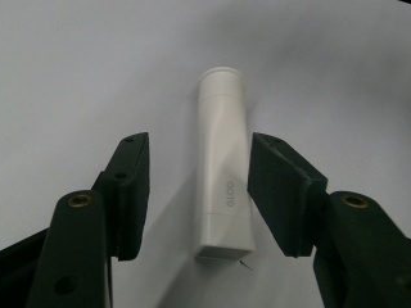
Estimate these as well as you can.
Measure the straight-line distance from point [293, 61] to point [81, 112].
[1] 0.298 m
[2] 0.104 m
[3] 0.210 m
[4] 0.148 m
4
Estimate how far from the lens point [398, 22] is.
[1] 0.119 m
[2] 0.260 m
2
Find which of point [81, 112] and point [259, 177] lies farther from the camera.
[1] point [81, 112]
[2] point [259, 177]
1
